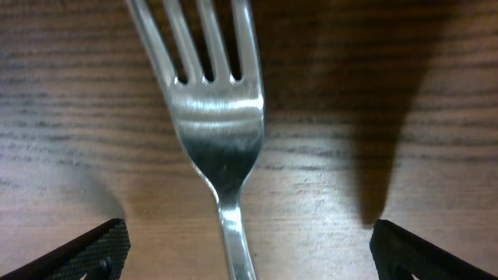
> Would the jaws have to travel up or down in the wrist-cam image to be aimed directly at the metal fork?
up
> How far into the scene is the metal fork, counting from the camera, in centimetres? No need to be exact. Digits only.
7
